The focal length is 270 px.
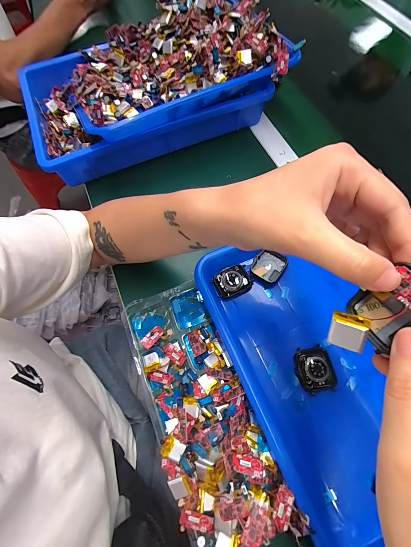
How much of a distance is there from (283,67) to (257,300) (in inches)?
12.80

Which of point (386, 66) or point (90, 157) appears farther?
point (386, 66)

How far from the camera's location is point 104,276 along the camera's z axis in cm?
91.1

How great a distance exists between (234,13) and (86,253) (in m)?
0.436

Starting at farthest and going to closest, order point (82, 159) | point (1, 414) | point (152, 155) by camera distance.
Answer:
point (152, 155), point (82, 159), point (1, 414)

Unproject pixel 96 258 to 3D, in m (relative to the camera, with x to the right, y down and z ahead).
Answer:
(-0.129, -0.017, 0.317)

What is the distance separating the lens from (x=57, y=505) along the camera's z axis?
21.8 cm

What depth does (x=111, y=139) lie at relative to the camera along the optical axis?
37.8 centimetres

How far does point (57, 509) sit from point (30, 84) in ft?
2.178

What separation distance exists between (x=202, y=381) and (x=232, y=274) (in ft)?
0.416

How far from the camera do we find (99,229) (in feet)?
0.928

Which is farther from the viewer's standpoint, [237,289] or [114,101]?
[114,101]

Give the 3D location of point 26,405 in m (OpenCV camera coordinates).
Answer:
(-0.148, 0.110, 0.221)

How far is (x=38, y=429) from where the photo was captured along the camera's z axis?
229mm

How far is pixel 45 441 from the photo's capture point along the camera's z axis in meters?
0.232

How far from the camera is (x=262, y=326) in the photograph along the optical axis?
1.050 feet

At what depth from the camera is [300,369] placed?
0.931ft

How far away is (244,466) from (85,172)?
0.444m

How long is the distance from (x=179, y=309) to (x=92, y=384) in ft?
0.664

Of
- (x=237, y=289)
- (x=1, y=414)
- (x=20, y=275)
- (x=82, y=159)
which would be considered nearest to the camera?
(x=1, y=414)

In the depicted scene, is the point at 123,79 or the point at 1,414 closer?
the point at 1,414

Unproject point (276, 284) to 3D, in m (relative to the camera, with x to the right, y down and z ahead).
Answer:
(0.087, 0.014, 0.325)

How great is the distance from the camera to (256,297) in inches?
12.90
